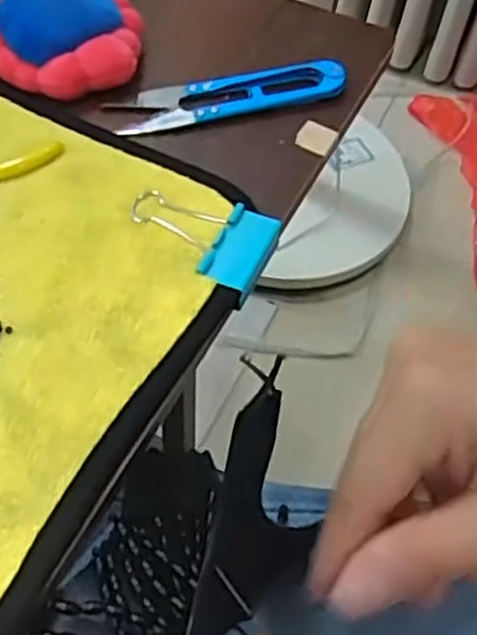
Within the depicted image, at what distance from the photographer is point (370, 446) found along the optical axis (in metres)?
0.240

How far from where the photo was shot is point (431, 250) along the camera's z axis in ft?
3.358

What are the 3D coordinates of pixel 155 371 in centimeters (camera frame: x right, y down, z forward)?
(-3.2, 1.9, 28.4)

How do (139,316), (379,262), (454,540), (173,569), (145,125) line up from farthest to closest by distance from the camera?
(379,262)
(145,125)
(139,316)
(173,569)
(454,540)

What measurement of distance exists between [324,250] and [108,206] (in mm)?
684

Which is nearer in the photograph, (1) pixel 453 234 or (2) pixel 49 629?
(2) pixel 49 629

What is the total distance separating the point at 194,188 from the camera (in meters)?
0.331

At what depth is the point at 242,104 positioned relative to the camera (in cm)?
35.8

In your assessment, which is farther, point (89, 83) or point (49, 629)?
point (89, 83)

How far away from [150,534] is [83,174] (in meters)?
0.156

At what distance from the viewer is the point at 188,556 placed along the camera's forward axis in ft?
0.904

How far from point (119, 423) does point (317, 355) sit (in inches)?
26.73

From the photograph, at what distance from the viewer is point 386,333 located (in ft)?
3.129

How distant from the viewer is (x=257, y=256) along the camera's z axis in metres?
0.317

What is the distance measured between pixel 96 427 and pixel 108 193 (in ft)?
0.360

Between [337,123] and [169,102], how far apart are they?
84 mm

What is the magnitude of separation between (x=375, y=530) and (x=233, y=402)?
642 mm

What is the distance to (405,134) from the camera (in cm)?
114.0

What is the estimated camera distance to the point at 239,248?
0.318 metres

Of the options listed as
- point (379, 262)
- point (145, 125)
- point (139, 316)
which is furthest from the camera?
point (379, 262)

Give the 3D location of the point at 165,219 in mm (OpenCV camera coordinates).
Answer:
(-32, -43, 322)

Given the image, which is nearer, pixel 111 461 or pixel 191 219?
pixel 111 461

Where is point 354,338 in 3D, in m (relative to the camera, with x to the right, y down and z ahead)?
(0.141, 0.021, 0.952)
